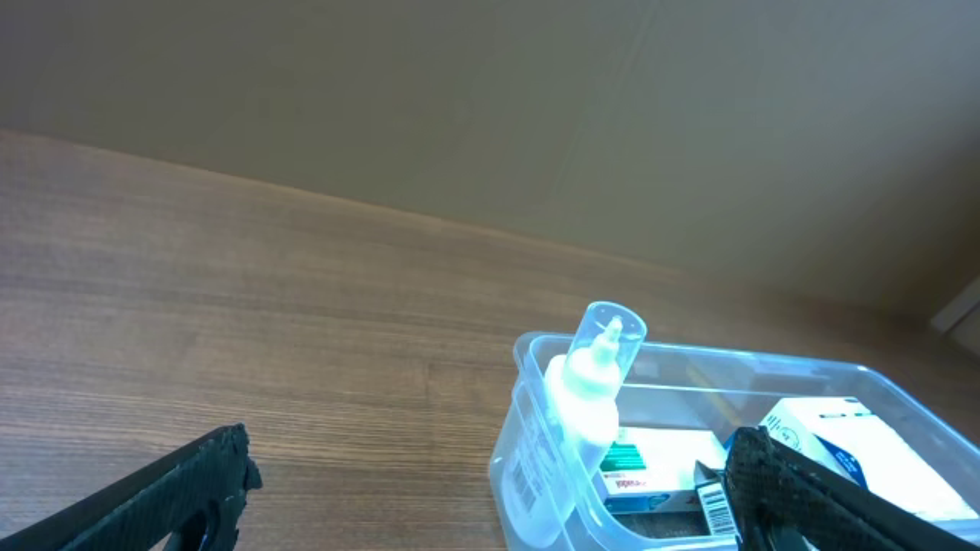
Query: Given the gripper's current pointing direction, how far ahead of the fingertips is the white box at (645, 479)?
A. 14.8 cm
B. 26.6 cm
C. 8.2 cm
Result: A
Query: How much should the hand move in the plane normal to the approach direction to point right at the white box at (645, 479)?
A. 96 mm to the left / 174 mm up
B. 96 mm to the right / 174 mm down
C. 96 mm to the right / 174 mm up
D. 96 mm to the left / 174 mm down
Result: B
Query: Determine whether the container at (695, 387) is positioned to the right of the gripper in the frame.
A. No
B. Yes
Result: B
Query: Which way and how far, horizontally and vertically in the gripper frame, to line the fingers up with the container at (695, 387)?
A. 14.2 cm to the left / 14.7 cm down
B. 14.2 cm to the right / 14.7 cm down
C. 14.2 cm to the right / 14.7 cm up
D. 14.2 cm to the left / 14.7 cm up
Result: B
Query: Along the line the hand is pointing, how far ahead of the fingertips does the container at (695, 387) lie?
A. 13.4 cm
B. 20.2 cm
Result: B
